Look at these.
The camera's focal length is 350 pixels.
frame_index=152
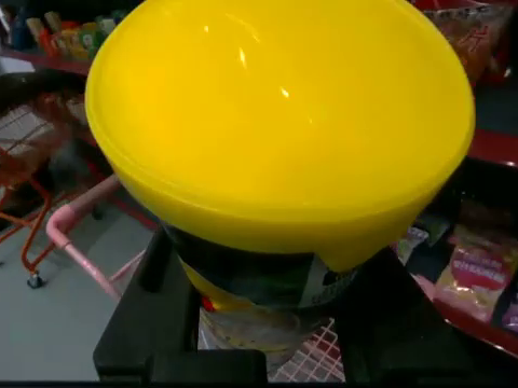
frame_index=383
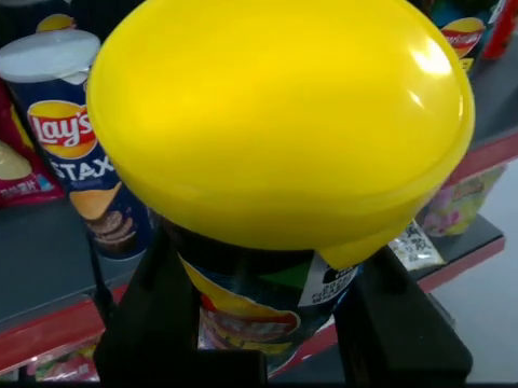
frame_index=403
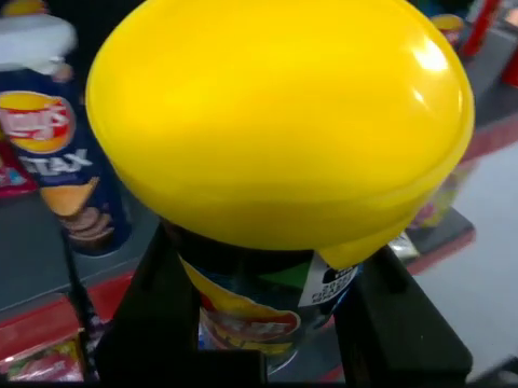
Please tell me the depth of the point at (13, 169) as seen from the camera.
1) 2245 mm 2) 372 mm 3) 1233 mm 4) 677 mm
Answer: 2) 372 mm
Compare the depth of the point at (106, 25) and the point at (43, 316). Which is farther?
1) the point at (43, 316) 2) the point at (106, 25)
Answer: 2) the point at (106, 25)
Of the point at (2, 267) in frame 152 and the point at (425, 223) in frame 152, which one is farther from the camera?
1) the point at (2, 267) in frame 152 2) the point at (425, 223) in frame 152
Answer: 1) the point at (2, 267) in frame 152
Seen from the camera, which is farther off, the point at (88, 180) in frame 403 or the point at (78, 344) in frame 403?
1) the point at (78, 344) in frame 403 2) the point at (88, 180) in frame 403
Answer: 1) the point at (78, 344) in frame 403
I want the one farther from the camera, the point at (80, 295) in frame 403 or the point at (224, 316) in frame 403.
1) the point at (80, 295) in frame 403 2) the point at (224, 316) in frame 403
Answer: 1) the point at (80, 295) in frame 403
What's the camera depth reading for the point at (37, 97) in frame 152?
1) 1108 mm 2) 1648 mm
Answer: 2) 1648 mm
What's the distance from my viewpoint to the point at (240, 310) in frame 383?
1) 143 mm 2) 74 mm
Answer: 2) 74 mm
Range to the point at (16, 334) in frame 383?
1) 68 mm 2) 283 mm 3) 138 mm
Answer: 2) 283 mm
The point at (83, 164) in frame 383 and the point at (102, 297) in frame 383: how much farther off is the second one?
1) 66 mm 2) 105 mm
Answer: 1) 66 mm
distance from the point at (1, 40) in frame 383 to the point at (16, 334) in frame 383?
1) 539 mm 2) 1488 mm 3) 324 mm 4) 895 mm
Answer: 3) 324 mm
